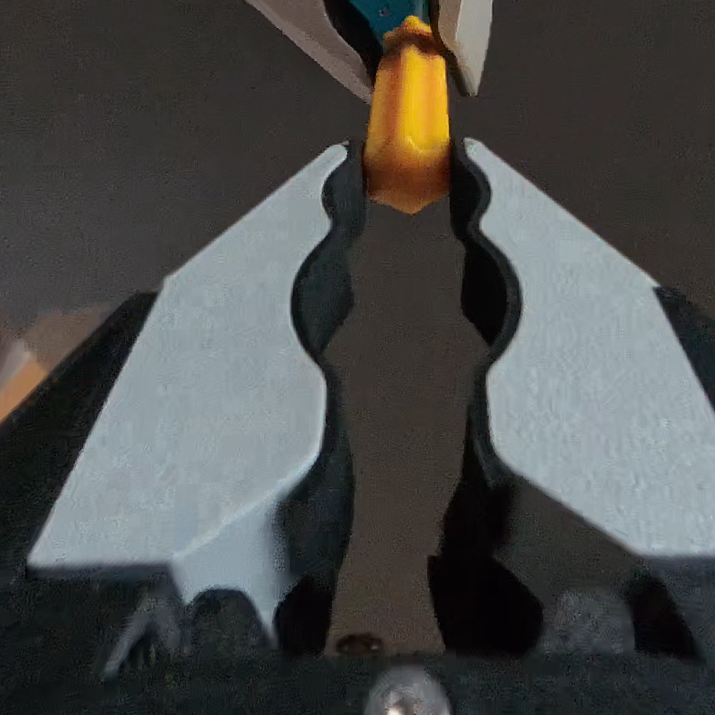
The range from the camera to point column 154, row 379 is 0.086 meters.
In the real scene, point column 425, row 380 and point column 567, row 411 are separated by 0.302 meters, point to point.
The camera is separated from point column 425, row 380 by 0.380 meters.
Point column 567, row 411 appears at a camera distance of 0.079 meters.
